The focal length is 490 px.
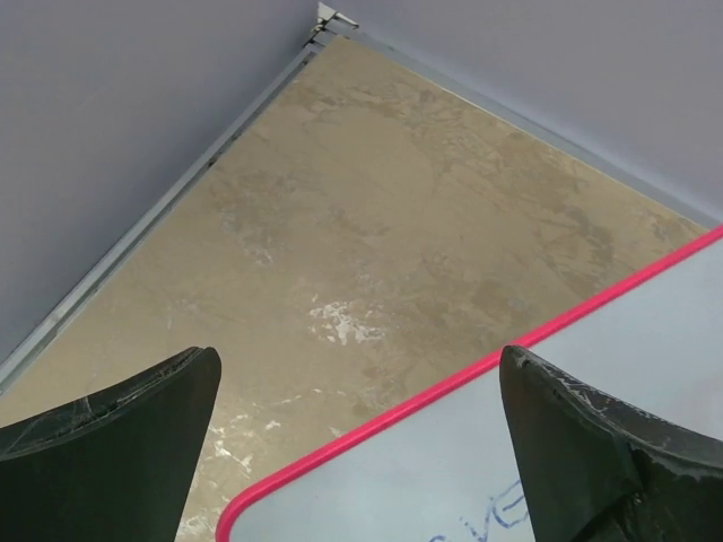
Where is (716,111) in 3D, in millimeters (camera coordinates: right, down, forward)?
(383, -172, 502)

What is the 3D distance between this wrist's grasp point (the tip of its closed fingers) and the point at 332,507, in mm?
120

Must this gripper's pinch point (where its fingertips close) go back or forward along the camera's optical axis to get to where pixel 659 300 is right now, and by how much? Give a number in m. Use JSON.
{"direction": "forward", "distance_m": 0.130}

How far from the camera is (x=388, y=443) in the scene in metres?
0.233

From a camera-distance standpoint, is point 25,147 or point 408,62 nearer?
point 25,147

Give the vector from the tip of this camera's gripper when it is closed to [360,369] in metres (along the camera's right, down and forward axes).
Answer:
(0.001, 0.070, 0.328)

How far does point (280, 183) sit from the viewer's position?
55.4 centimetres

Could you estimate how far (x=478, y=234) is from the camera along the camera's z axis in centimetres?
54.9

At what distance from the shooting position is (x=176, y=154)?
22.13 inches

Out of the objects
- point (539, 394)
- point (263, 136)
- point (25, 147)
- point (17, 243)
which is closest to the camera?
point (539, 394)

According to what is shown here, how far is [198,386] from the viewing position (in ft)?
0.433

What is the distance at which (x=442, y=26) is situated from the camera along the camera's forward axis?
60.5 centimetres

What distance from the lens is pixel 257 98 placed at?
623 millimetres

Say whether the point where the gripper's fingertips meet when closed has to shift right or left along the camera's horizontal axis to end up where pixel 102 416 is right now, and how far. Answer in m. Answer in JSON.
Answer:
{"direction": "left", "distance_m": 0.046}

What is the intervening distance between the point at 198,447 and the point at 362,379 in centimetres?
34.7

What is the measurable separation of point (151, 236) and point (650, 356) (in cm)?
46.5

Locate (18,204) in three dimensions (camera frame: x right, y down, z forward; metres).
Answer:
(-0.285, -0.055, 0.414)

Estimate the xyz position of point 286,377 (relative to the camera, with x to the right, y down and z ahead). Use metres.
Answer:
(-0.071, 0.102, 0.467)

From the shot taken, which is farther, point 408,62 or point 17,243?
point 408,62

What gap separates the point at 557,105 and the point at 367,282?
342mm

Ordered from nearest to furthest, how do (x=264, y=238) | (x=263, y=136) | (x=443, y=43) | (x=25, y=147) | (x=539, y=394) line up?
(x=539, y=394) < (x=25, y=147) < (x=264, y=238) < (x=263, y=136) < (x=443, y=43)

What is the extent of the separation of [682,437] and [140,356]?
47.0cm

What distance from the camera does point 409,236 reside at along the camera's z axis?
0.541m

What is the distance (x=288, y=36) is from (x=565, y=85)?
0.362 meters

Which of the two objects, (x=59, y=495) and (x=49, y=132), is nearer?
(x=59, y=495)

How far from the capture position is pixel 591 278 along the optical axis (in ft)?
1.768
